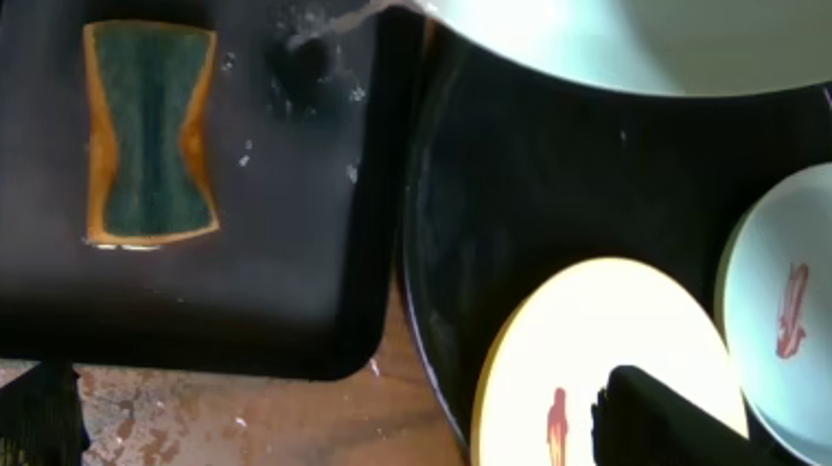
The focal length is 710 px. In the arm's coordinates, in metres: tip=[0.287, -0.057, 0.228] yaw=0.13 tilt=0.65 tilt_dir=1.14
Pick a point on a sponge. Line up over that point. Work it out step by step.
Sponge: pixel (152, 206)
Going straight down, the gripper lands at: (135, 265)
Gap right in the image ≈ 0.002 m
Gap up in the image ≈ 0.026 m
Image right, in the arm's axes = (cos(yaw), sin(yaw)) = (cos(0.13), sin(0.13)) = (0.992, 0.130)
Image up, in the arm's axes = (-sin(yaw), cos(yaw)) = (-0.130, 0.992)
Move = gap right × image right + gap up × image up = 0.002 × (0.992, 0.130) + 0.026 × (-0.130, 0.992) = (-0.001, 0.026) m
Target = tip + move = (0.287, -0.057) + (-0.001, 0.026) = (0.286, -0.031) m
Distance to move = √((-0.001)² + 0.026²) = 0.026 m
Lined up before the move (within 0.02 m)? 0.026 ≥ 0.02, so no
